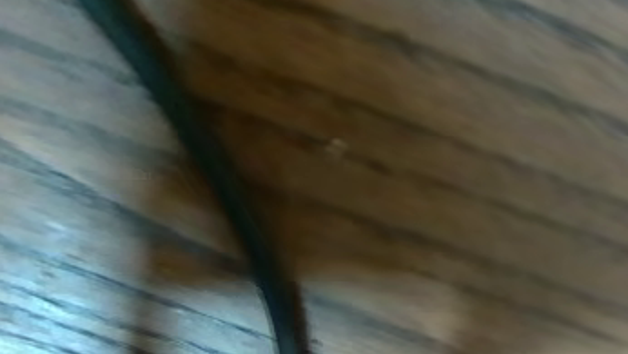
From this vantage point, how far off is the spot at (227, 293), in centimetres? 8 centimetres
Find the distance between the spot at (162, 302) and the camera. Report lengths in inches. 3 inches
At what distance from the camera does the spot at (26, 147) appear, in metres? 0.07 metres
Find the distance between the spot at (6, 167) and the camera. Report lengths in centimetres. 7 centimetres
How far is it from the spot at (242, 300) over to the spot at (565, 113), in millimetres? 50 millimetres
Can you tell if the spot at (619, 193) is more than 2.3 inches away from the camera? yes
